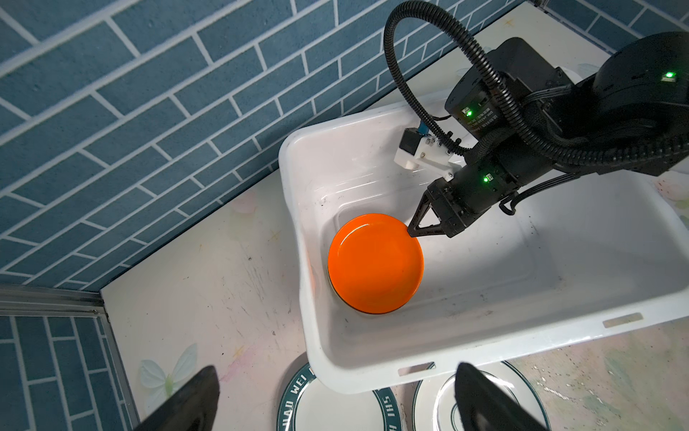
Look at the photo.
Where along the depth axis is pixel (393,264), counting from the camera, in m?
0.395 meters
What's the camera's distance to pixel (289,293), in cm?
42.7 centimeters
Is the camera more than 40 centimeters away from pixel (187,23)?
No
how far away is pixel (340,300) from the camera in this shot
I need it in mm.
411 millimeters
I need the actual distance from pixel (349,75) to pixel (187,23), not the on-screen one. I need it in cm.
27.0 centimeters
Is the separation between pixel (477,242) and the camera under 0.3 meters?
No
